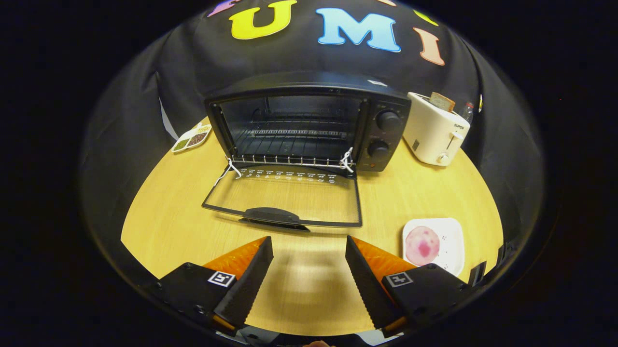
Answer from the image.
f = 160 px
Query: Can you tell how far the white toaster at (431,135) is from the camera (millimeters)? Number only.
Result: 272
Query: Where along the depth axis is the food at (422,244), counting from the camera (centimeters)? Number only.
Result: 17.7
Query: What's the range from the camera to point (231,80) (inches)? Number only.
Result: 18.6
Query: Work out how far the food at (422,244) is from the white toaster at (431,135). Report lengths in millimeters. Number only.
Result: 274
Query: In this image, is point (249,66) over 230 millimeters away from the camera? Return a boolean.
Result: true
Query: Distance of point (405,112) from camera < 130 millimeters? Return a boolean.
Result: false
